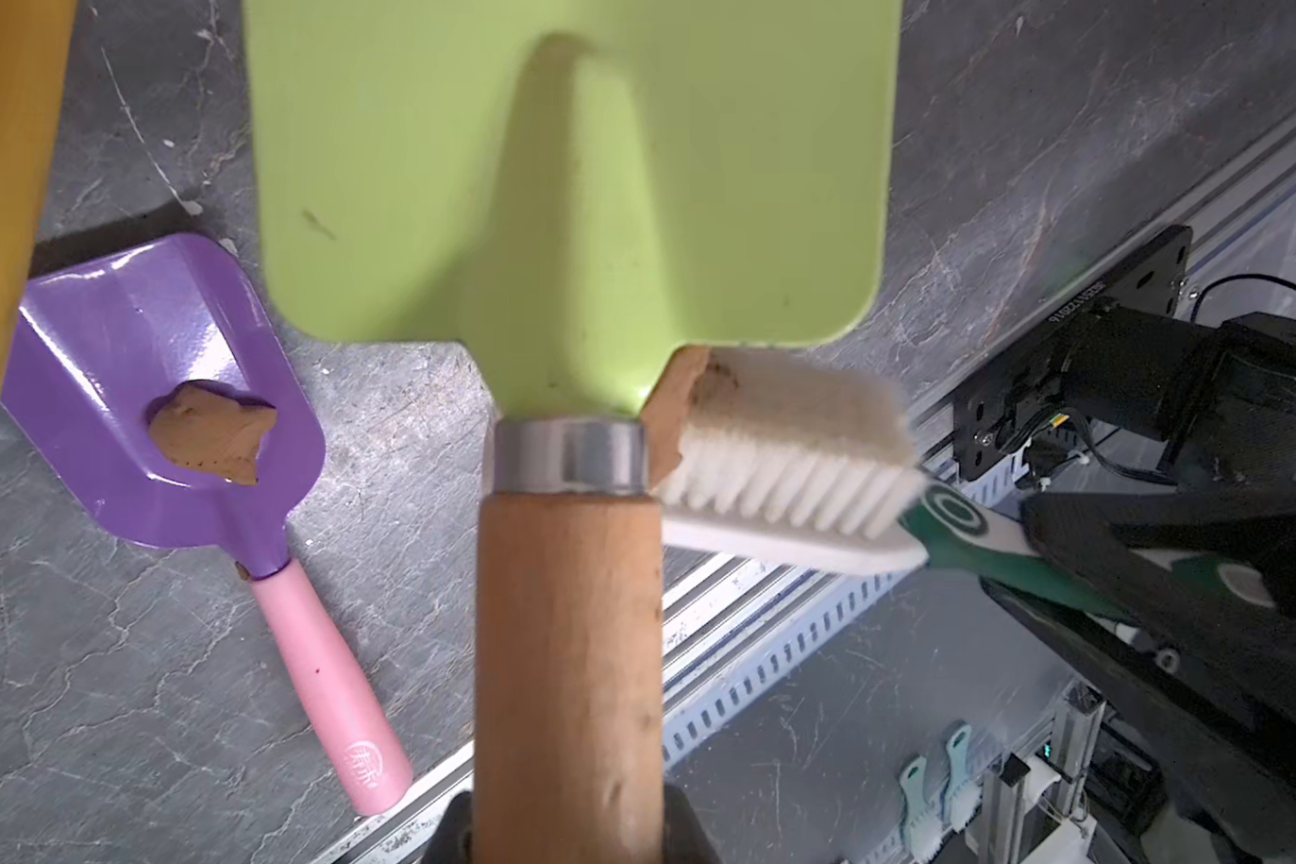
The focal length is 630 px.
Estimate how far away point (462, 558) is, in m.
0.263
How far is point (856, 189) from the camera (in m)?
0.064
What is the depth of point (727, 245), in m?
0.065
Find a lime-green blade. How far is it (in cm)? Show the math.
Pixel: (572, 129)
Endpoints: (258, 173), (887, 173)
Size in pixels = 887 - 258 = 629 px
True size ≈ 6.3 cm
Distance = focal length × true size / size in pixels = 630 × 6.3 / 629 = 6.3 cm
